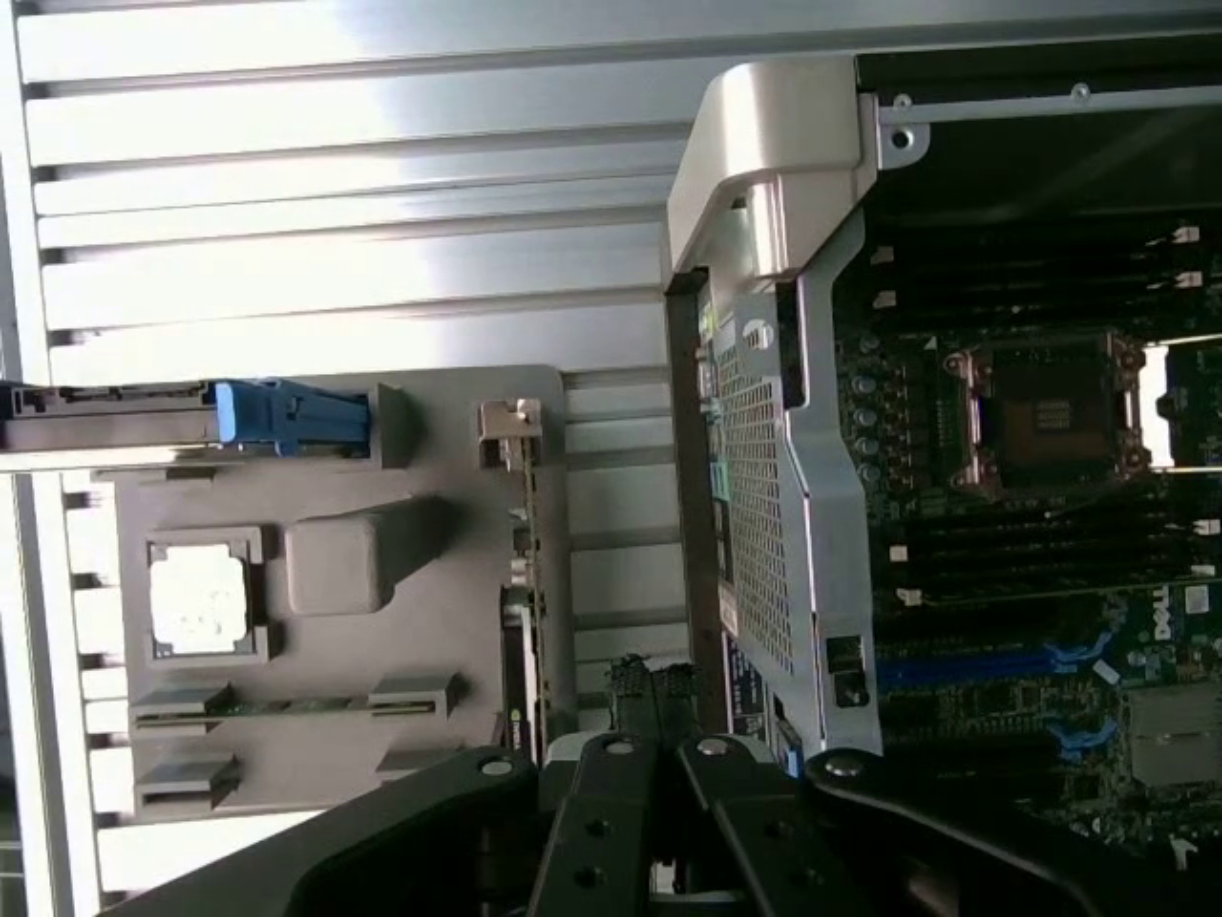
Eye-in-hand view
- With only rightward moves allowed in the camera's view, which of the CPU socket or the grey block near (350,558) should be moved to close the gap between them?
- The grey block
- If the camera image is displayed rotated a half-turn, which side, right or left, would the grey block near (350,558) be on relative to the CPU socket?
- Right
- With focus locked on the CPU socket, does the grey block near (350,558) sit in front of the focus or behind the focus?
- In front of the focus
